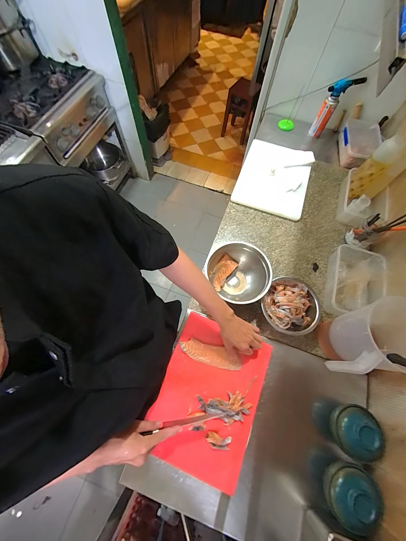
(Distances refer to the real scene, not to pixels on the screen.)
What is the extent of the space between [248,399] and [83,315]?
1.691ft

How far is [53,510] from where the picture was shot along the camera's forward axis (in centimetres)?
117.4

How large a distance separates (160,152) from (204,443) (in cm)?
242.3

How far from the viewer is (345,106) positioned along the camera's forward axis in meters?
1.032

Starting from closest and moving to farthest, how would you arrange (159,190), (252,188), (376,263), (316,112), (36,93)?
(376,263)
(252,188)
(316,112)
(36,93)
(159,190)

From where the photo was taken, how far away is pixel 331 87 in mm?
989

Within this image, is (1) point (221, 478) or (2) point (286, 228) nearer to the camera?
(1) point (221, 478)

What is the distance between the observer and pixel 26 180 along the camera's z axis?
0.666 ft

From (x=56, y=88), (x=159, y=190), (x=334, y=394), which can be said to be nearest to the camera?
(x=334, y=394)

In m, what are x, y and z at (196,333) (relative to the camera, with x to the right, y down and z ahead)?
(-0.022, 0.201, 0.652)

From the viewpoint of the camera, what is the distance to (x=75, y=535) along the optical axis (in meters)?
1.115

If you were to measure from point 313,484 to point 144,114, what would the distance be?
2.569 metres

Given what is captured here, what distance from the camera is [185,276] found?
1.712ft

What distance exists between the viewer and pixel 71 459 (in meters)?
0.282

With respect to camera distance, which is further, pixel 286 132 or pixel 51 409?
pixel 286 132

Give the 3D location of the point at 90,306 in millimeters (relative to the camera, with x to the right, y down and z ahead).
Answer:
(-154, 49, 282)

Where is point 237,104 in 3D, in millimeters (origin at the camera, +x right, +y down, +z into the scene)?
(368, -1779, 2204)

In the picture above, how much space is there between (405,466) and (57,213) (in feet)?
2.799

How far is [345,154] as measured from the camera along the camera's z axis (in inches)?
39.67

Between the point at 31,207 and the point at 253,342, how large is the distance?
22.19 inches

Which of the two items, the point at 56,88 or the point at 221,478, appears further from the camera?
the point at 56,88

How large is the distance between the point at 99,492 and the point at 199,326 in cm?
133.8

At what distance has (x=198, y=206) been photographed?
2084 millimetres
